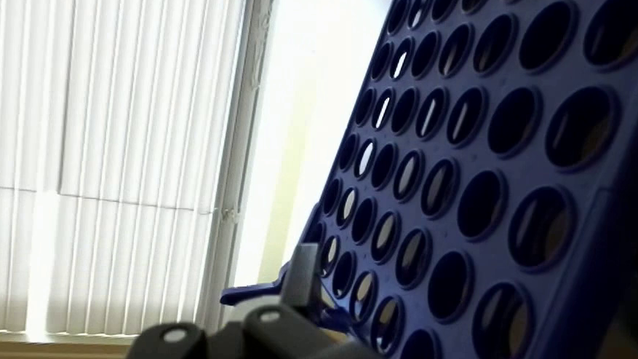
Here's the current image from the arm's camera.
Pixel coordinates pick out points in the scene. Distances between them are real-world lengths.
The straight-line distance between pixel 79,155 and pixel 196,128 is 13.1 cm.
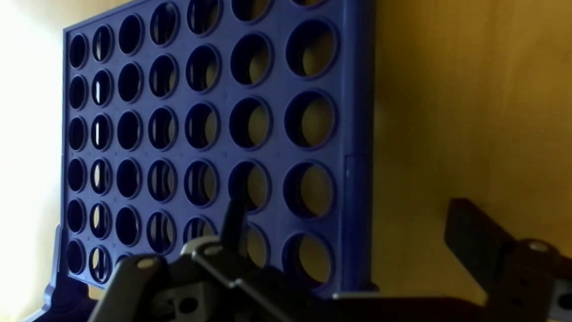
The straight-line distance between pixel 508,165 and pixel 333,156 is 6.9 cm.
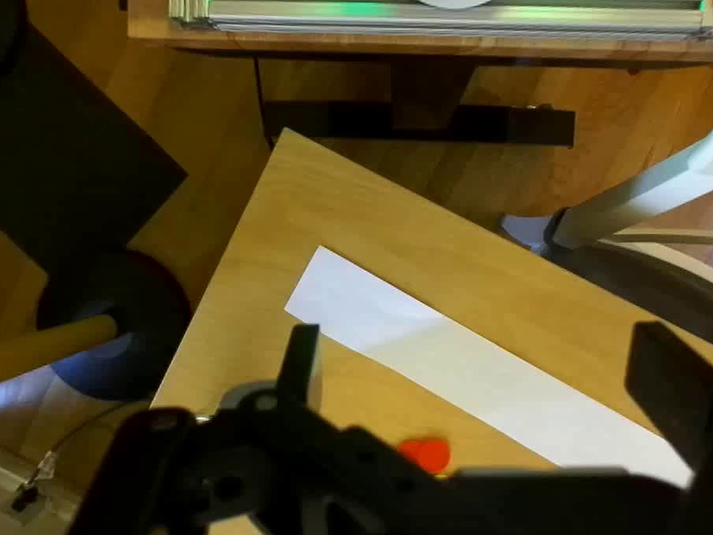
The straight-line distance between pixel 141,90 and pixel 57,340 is 61.3 cm.
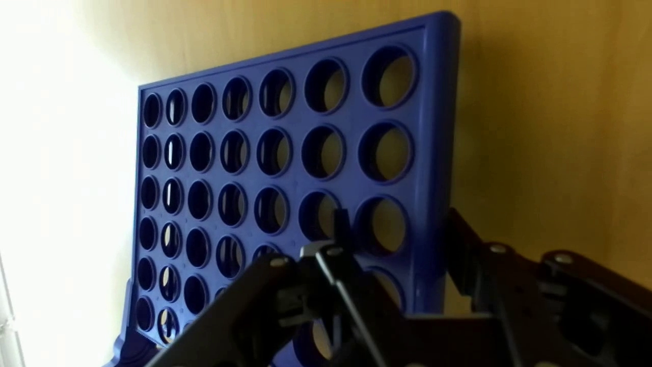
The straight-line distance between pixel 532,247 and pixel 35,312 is 64.9 cm.
